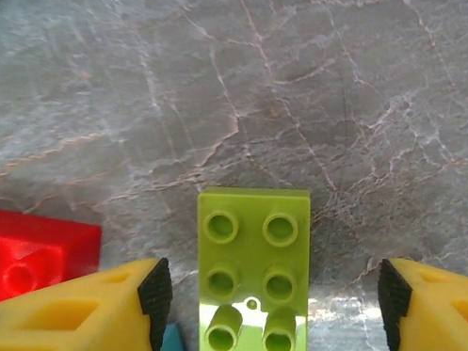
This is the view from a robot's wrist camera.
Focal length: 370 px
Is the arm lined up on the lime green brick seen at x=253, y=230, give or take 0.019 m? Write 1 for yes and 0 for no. 1
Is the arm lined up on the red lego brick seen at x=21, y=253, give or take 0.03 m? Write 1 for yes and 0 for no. 0
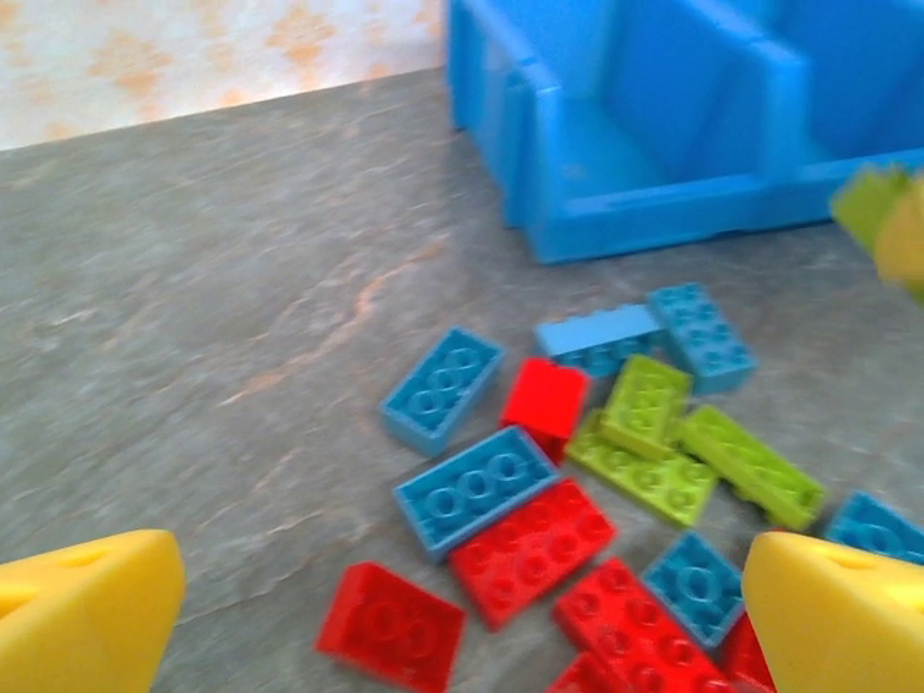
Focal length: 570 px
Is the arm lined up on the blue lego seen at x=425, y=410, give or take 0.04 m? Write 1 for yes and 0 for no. 0
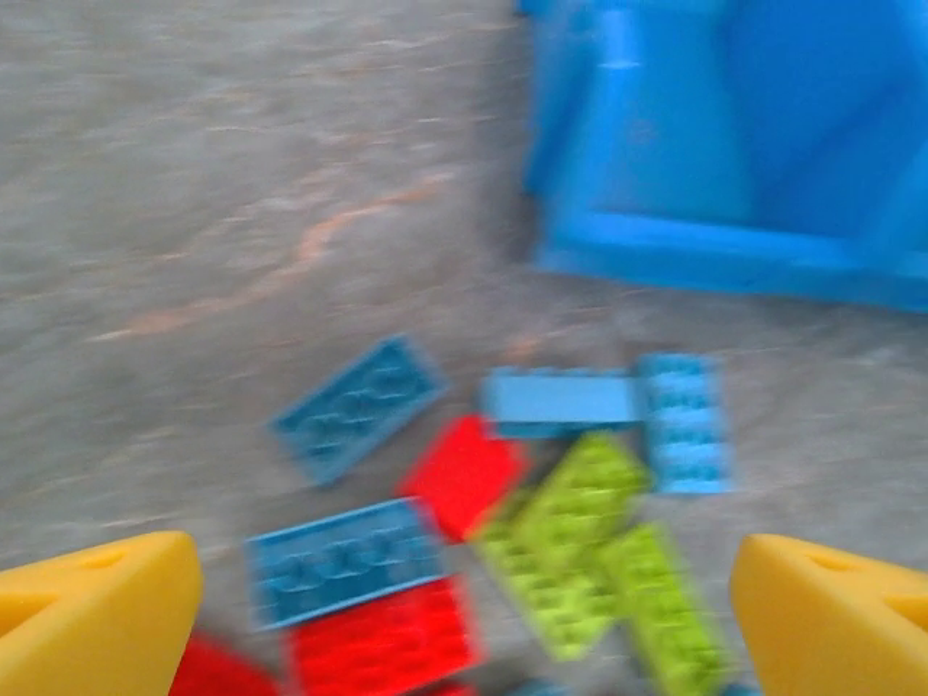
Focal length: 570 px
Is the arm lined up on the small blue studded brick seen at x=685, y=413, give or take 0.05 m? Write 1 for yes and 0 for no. 0
